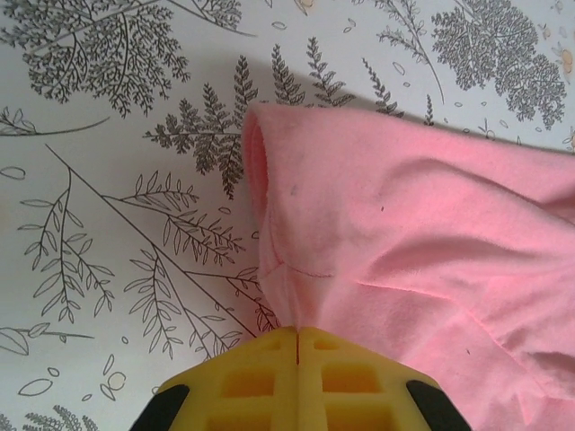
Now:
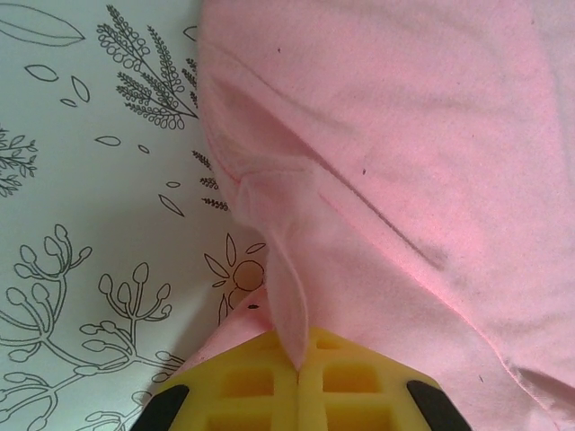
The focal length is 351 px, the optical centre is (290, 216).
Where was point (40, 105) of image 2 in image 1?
out of view
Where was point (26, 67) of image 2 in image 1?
out of view
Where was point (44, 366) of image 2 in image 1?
out of view
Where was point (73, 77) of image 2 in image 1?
out of view
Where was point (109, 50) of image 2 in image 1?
out of view
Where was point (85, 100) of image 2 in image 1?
out of view
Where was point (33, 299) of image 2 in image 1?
out of view
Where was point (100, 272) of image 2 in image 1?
out of view
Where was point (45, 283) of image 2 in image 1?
out of view
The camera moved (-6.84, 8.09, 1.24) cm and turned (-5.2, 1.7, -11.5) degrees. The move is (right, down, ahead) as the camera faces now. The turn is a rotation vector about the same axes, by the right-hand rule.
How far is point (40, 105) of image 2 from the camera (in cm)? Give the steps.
Same point in image 1: out of view, so can't triangulate
Depth ≈ 8.7 cm
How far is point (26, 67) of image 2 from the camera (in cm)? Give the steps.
Same point in image 1: out of view, so can't triangulate
Depth ≈ 8.6 cm
